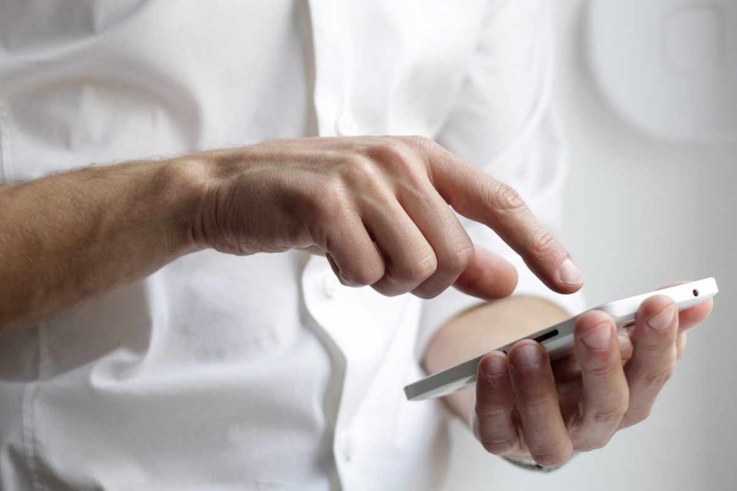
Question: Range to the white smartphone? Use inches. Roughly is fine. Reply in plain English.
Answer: The white smartphone sits about 17 inches away.

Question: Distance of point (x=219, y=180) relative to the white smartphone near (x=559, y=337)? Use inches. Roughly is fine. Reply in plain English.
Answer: Roughly 6 inches.

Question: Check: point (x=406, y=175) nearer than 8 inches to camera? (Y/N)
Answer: N.

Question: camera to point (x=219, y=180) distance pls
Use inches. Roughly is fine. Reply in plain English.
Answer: Depth: 17 inches.

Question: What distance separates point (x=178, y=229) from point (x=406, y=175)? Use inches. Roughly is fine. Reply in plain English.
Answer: Straight line: 4 inches.

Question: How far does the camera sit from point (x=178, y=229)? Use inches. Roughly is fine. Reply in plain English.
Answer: Maybe 18 inches.

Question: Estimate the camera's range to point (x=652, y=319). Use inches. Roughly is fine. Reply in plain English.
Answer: Around 16 inches.

